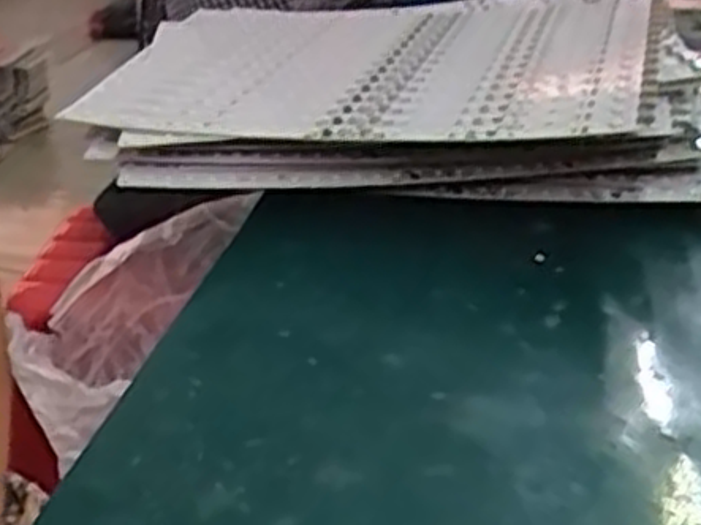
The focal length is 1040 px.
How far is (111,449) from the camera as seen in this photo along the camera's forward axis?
1.065 feet

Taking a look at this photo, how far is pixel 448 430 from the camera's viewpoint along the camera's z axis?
1.115ft

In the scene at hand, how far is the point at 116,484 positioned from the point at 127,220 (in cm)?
69.5

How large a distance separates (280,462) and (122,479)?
0.048m

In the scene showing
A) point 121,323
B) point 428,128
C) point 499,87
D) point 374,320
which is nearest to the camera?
point 374,320

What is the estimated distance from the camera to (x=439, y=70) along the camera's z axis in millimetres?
563

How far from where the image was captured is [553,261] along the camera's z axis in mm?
459

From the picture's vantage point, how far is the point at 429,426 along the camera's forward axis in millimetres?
343

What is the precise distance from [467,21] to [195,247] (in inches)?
9.65

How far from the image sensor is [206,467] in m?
0.321

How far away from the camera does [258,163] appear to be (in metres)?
0.513

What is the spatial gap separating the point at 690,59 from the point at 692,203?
0.250 feet

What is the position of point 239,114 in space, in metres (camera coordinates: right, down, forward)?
(-0.055, -0.073, 0.512)

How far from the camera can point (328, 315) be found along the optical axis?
416mm

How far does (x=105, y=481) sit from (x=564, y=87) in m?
0.298

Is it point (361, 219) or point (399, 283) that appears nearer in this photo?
point (399, 283)

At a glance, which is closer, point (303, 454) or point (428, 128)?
point (303, 454)

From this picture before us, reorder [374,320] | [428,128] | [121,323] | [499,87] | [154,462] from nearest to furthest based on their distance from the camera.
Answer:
[154,462] < [374,320] < [428,128] < [499,87] < [121,323]

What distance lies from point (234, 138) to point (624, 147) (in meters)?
0.188

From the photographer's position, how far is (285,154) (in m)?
0.510

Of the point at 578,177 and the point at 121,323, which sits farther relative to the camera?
the point at 121,323

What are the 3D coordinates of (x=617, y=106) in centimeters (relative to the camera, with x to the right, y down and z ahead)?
(11.9, -6.9, 46.0)

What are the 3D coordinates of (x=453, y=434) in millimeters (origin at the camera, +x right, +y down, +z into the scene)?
(33, 56, 339)
